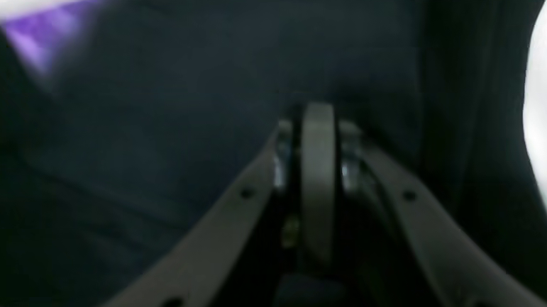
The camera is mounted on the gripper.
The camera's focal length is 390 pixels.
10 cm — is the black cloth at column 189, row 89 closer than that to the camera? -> No
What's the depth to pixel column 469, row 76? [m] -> Depth: 0.136 m.
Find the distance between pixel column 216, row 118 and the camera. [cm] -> 18.7 cm from the camera.
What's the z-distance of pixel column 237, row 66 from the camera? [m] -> Roughly 0.180 m.
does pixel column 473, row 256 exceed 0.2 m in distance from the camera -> No
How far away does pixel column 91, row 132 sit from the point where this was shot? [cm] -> It's 21.2 cm away.
